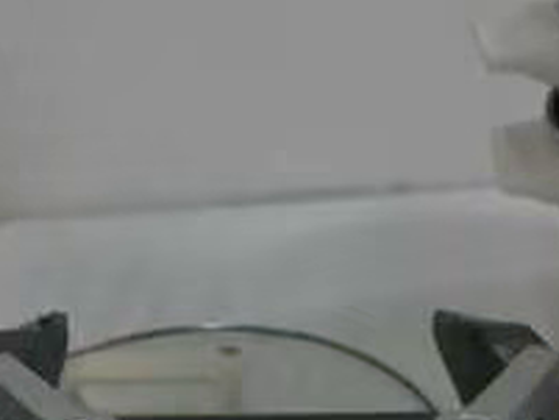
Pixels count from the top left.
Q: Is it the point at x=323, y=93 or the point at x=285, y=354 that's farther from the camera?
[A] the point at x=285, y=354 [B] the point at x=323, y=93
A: B
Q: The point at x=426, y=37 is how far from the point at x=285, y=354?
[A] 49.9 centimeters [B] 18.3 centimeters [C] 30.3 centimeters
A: C
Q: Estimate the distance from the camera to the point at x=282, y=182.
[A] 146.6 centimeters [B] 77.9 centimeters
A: B
